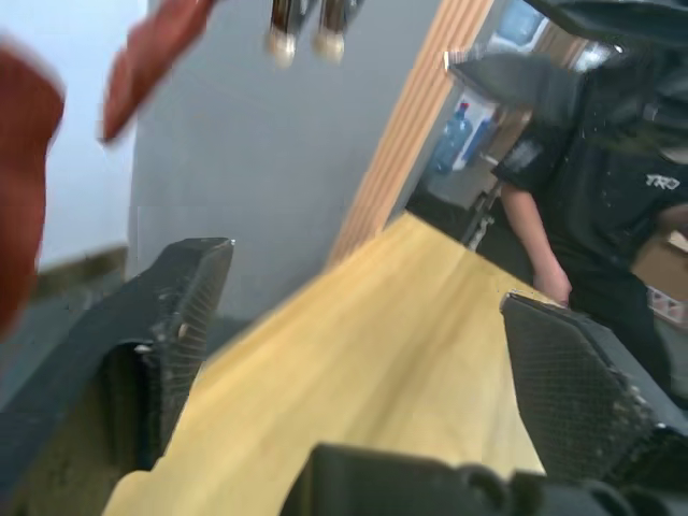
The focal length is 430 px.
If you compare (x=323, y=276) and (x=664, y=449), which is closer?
(x=664, y=449)

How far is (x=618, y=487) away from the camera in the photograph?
0.07 metres

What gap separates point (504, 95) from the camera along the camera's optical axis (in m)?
0.20

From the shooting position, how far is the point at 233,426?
0.968 feet

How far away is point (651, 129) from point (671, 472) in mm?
153

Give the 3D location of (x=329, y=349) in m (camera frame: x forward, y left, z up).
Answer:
(0.378, 0.012, -0.083)

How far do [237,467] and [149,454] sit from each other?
228 millimetres

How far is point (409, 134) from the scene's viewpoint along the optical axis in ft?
1.57

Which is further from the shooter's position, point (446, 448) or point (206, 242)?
point (446, 448)

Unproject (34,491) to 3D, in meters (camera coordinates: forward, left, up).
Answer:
(0.051, 0.037, -0.029)

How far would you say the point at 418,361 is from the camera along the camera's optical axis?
382mm

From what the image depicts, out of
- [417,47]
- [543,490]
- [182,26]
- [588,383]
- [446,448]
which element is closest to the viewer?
[543,490]

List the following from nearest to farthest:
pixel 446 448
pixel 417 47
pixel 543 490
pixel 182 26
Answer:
1. pixel 543 490
2. pixel 182 26
3. pixel 446 448
4. pixel 417 47

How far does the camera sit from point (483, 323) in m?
0.45

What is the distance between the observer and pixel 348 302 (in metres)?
0.44

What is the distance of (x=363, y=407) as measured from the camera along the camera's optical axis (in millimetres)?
329

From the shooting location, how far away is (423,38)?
43.0 centimetres

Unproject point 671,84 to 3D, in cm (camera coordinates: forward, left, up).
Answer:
(14.6, -11.5, 6.0)

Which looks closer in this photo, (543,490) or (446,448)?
(543,490)

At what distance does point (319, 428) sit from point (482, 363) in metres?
0.17

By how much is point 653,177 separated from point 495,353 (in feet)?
2.78

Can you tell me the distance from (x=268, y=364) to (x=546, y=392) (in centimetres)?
29.0

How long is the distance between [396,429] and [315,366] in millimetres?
84
